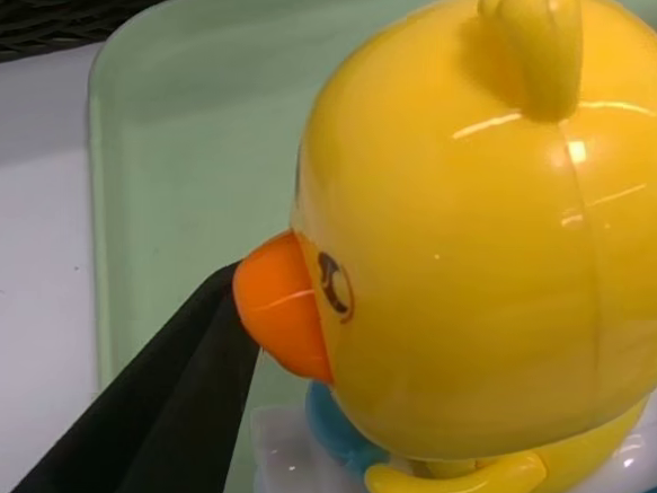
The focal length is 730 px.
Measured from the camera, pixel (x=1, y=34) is 266 mm away.
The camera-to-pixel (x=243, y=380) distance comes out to 116 mm.
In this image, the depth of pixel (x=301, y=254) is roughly 89 mm.
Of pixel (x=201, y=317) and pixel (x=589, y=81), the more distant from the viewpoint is pixel (x=201, y=317).
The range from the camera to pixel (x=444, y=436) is 81 mm.
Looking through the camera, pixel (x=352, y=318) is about 77 mm away.
